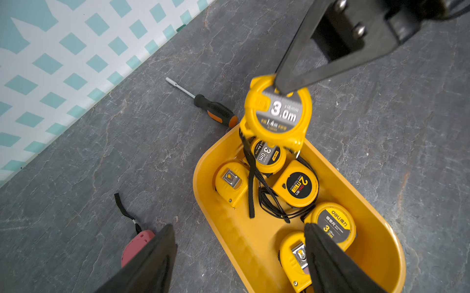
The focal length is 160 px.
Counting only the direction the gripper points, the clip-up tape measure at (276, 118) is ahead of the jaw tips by 5cm.
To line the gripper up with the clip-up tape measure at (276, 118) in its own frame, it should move 3cm to the right and 5cm up.
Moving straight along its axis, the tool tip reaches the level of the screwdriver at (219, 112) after 22cm.
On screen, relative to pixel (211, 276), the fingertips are higher.
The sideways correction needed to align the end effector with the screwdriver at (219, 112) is 3cm to the left.
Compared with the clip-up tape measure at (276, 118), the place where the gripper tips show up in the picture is lower.
